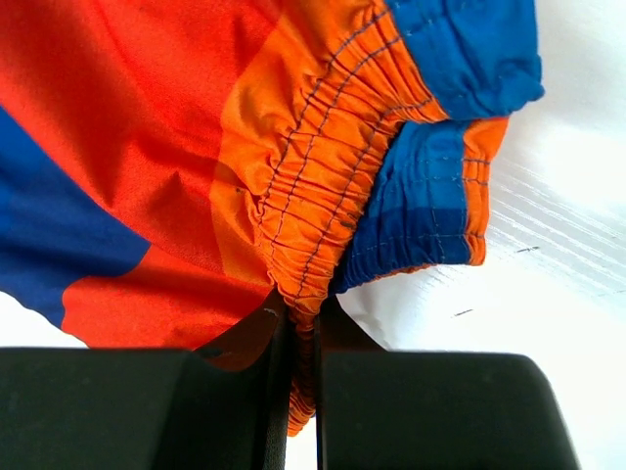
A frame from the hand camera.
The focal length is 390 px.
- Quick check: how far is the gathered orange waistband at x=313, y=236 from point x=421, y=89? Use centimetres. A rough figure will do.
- About 5 cm, straight-line.
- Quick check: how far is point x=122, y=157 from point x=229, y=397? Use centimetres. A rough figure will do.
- About 14 cm, straight-line.
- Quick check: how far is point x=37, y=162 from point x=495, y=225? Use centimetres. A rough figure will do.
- About 20 cm, straight-line.
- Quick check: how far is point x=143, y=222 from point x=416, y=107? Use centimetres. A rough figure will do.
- About 12 cm, straight-line.
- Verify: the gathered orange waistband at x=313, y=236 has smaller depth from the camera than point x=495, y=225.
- yes
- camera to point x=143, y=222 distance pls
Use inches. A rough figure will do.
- Point x=143, y=222 sits about 6 in away.
